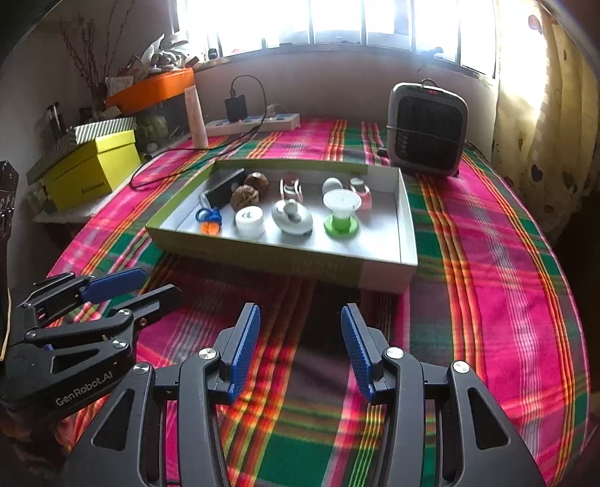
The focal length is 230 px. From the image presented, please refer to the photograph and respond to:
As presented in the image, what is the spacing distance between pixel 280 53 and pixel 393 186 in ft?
1.762

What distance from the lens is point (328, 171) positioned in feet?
0.860

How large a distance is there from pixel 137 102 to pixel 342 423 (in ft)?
2.427

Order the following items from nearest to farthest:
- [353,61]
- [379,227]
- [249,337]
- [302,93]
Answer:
1. [249,337]
2. [379,227]
3. [353,61]
4. [302,93]

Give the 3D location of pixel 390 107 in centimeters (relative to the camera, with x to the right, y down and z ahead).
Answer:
(13.2, -20.6, 26.5)

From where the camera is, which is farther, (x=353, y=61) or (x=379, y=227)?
(x=353, y=61)

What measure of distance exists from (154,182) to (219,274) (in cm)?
28.8

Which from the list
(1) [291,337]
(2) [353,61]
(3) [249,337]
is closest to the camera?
(3) [249,337]

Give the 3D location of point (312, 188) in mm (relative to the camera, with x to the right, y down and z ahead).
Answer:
(17, -75, 273)

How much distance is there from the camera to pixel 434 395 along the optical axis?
0.201 feet

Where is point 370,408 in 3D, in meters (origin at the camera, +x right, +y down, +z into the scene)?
(0.044, 0.095, 0.111)

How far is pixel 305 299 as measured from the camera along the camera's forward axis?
0.562 feet

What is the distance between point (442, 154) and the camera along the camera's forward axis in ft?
0.853

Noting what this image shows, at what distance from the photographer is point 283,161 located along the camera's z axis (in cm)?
26.7

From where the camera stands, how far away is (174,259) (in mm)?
211

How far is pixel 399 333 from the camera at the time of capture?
144 millimetres

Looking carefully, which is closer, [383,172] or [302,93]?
[383,172]

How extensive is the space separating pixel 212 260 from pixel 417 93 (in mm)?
324

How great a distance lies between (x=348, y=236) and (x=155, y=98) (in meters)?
0.599

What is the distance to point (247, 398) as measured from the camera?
4.77 inches

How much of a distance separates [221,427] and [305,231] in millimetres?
173

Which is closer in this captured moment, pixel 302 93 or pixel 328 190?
pixel 328 190

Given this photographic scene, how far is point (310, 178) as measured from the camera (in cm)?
27.5
